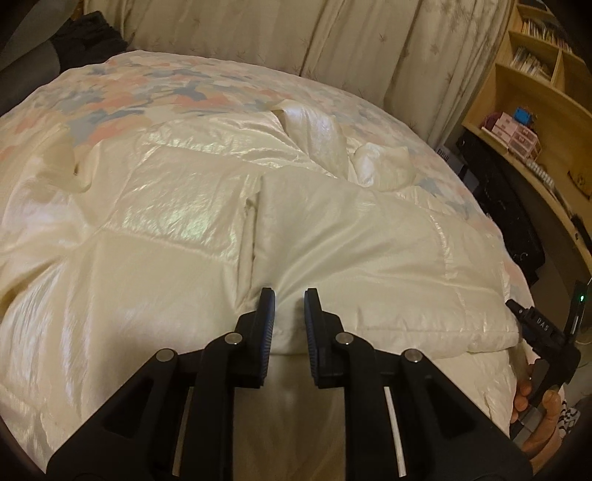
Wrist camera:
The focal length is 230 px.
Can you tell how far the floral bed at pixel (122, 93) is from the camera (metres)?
0.316 metres or so.
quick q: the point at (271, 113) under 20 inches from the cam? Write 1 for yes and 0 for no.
1
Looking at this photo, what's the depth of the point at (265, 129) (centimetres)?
Estimated at 25.4 centimetres.
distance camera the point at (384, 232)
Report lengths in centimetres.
Roughly 19.5 centimetres from the viewpoint.
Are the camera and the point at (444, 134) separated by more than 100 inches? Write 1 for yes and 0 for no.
0
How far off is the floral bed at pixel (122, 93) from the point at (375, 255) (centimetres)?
They're about 55.9 centimetres apart.
